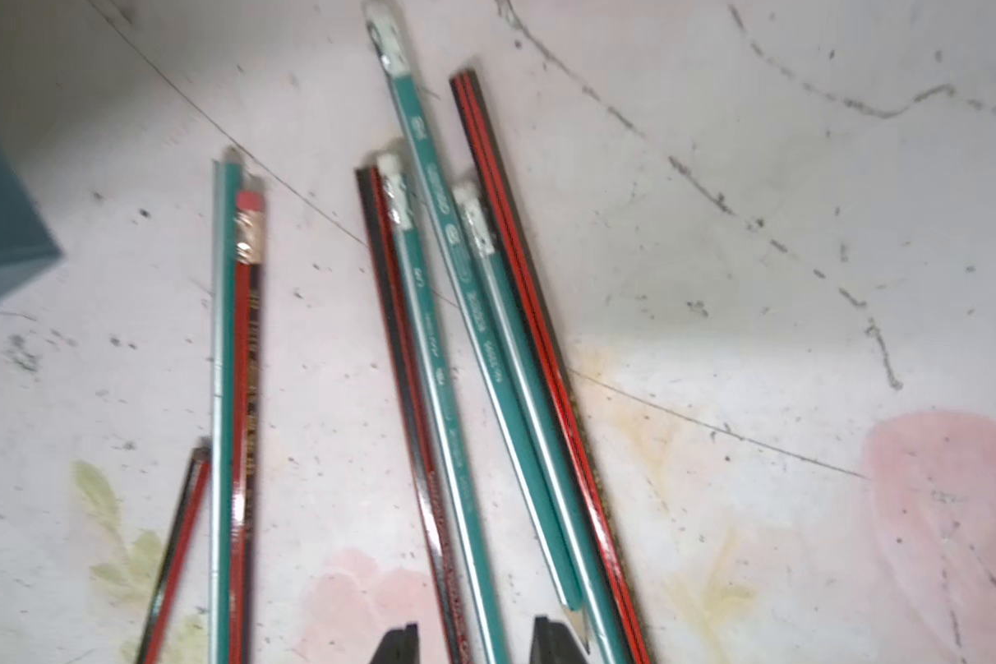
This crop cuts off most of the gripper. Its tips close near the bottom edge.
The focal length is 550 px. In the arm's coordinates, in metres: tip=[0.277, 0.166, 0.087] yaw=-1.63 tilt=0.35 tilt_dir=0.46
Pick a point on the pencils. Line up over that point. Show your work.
Pencils: pixel (227, 458)
Spot straight below the gripper: (514, 487)
Error right in the picture ≈ -0.093 m
Error up in the picture ≈ 0.002 m
Picture right, in the arm's axes = (cos(yaw), sin(yaw)) = (cos(-1.63), sin(-1.63)) = (-0.059, -0.998)
Picture up, in the arm's axes = (-sin(yaw), cos(yaw)) = (0.998, -0.059)
Move = error right × picture right + error up × picture up = -0.093 × (-0.059, -0.998) + 0.002 × (0.998, -0.059) = (0.007, 0.093) m
Goal = tip + move = (0.277, 0.166) + (0.007, 0.093) = (0.284, 0.259) m
Length of the move = √(0.007² + 0.093²) = 0.093 m
Lined up before the move (within 0.02 m)? 0.093 ≥ 0.02, so no
